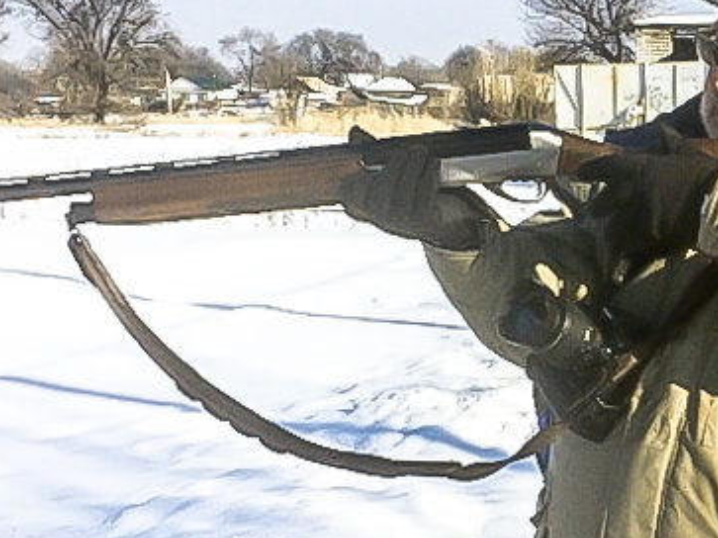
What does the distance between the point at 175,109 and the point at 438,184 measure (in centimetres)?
2152

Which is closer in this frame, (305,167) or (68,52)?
(305,167)

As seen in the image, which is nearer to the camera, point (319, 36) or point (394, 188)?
point (394, 188)

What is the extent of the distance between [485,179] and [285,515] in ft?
8.33

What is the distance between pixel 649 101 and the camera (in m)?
15.3

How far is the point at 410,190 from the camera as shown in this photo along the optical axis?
2.08 m

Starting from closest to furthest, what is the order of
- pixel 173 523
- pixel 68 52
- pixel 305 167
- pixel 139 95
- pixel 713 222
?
1. pixel 713 222
2. pixel 305 167
3. pixel 173 523
4. pixel 68 52
5. pixel 139 95

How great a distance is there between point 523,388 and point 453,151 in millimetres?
4319

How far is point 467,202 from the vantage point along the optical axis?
208 cm

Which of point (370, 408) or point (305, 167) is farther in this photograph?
point (370, 408)

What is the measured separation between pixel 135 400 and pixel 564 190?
4451 millimetres

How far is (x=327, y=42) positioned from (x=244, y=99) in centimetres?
922

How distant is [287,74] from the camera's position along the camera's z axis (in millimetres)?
11568

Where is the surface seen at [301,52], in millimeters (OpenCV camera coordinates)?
(-655, -2478, 13288)

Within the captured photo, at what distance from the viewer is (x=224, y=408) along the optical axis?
8.47 feet

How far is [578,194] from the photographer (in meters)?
2.11

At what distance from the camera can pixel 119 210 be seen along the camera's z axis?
2.46m

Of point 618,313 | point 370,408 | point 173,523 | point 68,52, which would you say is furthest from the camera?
point 68,52

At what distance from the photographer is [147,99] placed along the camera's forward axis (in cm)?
2070

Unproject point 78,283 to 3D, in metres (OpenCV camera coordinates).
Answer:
(-2.32, 0.12, 9.73)

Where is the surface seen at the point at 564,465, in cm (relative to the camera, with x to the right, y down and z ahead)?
(33, 32, 189)

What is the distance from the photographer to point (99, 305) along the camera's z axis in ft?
29.2

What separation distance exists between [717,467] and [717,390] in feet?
0.36
